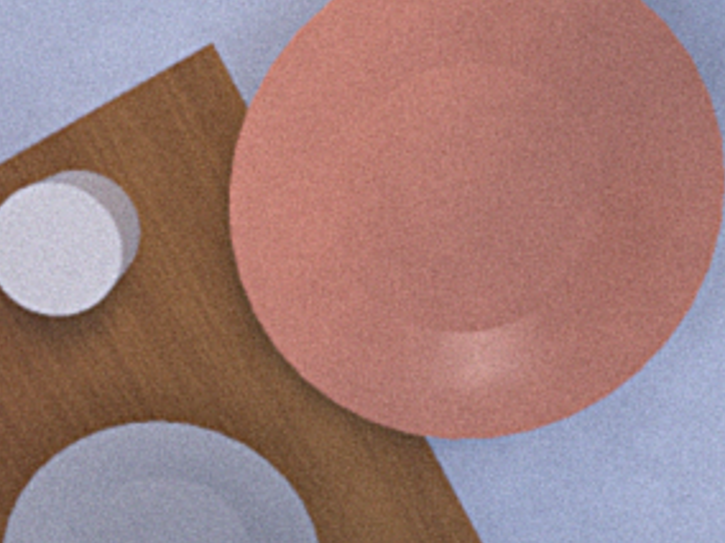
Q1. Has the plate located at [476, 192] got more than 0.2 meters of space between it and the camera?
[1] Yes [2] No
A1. [1]

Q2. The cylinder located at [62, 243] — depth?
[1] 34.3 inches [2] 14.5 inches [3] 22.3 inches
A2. [2]

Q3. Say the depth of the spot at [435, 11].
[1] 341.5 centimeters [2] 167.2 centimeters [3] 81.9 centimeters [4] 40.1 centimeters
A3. [4]

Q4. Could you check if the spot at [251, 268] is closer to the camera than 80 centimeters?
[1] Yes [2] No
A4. [1]

